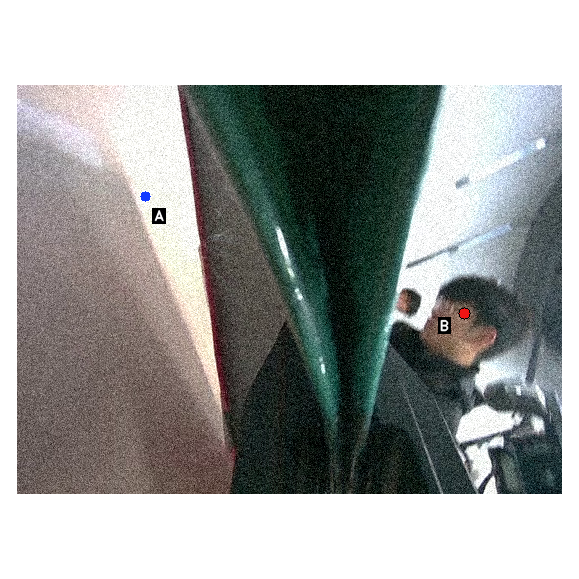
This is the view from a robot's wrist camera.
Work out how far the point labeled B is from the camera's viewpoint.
The depth is 87.7 cm.
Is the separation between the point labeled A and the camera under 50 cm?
yes
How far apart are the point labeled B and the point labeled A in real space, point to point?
About 86.5 cm.
